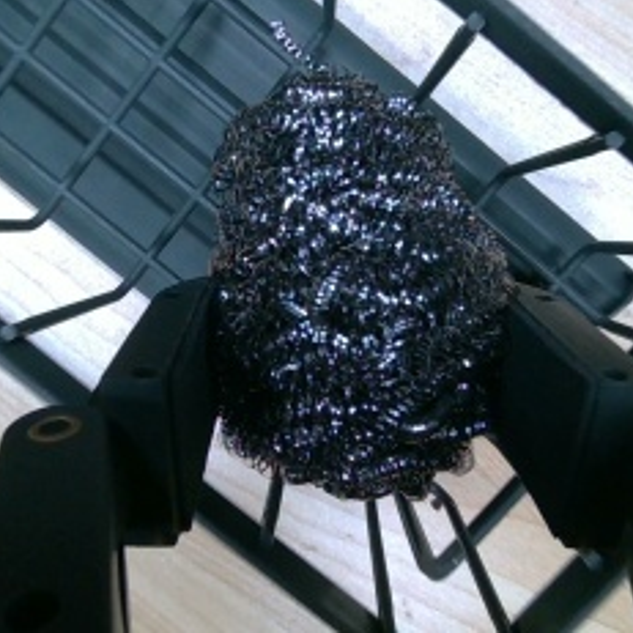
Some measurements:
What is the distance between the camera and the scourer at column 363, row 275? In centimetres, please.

7.6 centimetres

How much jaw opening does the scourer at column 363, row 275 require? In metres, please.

0.044 metres

